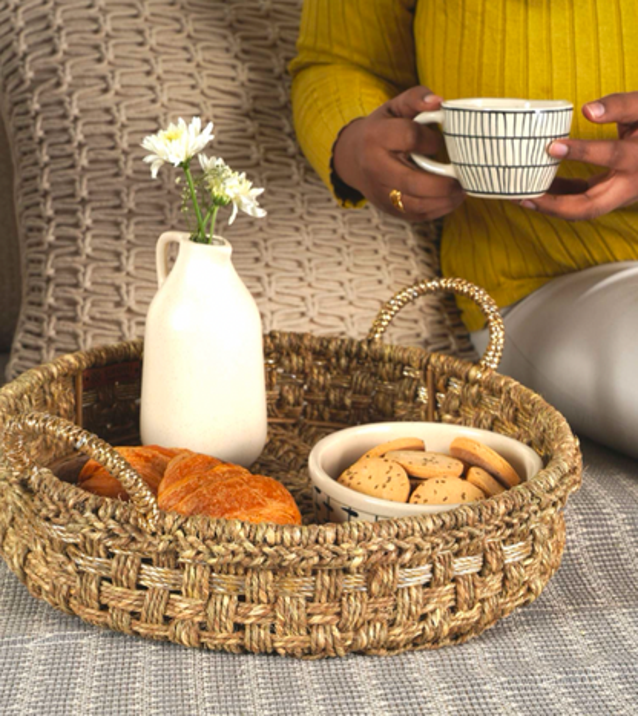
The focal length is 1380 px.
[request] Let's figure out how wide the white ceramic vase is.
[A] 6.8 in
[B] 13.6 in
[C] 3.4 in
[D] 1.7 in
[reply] C
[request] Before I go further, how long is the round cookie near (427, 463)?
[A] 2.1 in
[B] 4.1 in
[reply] A
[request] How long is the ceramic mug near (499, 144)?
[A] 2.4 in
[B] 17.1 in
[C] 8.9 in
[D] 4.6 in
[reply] D
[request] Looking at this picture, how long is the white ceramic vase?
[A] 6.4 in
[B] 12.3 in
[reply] A
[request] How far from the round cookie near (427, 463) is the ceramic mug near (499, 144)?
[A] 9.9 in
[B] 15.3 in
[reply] A
